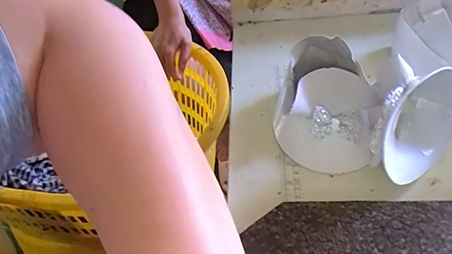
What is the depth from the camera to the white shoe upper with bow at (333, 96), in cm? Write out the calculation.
Edges: (328, 36), (328, 174)
True size across the line of sight ≈ 15.2 cm
Size in pixels = 174 − 36 = 138 px
Focal length ≈ 380 px
Depth = focal length × true size / size in pixels = 380 × 15.2 / 138 = 41.9 cm
